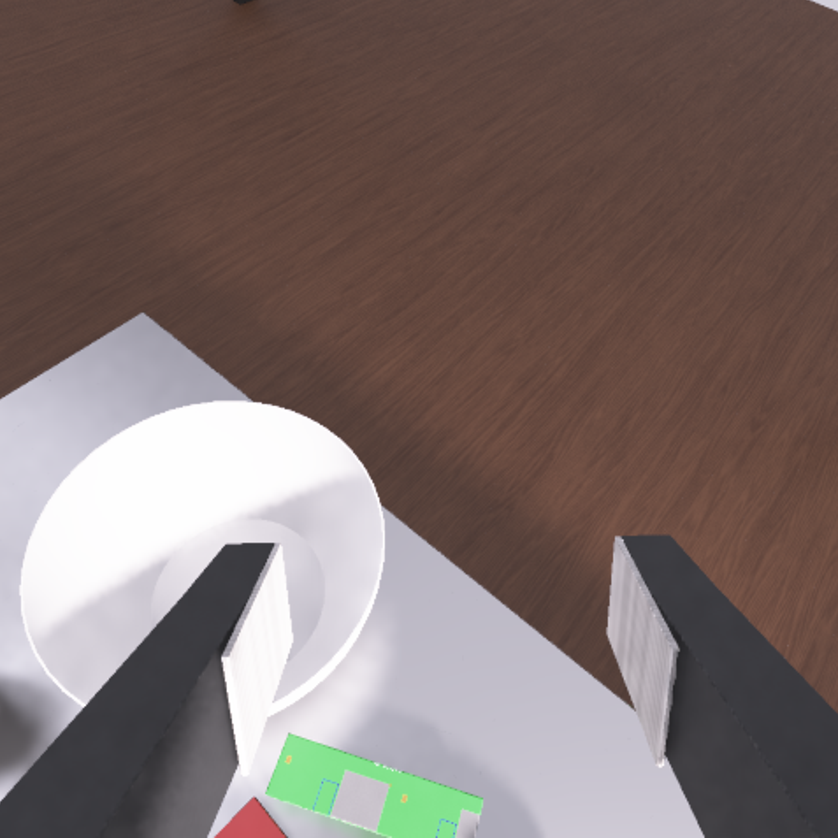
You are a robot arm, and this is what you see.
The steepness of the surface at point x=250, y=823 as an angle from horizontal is 0°.
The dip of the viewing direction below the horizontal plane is 56°.
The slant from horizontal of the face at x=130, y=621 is 51°.
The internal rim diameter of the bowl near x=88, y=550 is 8 inches.
